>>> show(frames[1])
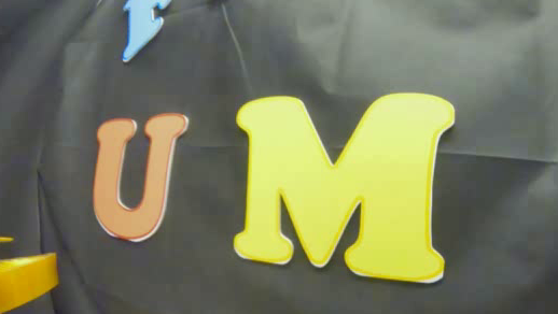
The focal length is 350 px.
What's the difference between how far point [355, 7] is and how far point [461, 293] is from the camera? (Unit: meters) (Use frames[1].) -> Approx. 0.16 meters
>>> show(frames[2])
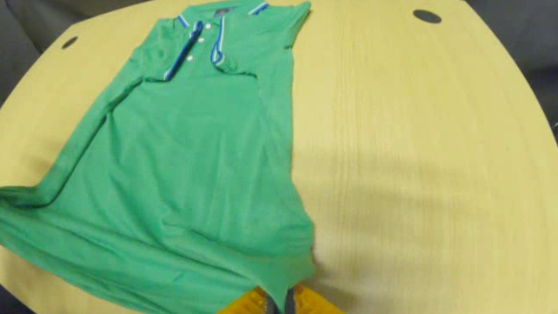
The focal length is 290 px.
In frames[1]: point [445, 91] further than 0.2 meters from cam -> Yep
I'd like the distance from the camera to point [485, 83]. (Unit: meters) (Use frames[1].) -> Approx. 0.45 meters
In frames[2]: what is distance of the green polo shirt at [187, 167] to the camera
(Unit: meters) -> Approx. 0.28 meters
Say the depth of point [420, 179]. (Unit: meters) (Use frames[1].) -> Approx. 0.46 meters
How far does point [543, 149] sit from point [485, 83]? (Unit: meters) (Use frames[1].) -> Approx. 0.15 meters
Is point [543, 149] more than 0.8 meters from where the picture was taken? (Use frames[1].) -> Nope
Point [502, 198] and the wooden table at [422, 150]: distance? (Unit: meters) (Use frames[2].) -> Approx. 0.11 meters
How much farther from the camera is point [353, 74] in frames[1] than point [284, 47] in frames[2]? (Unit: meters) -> 0.17 meters
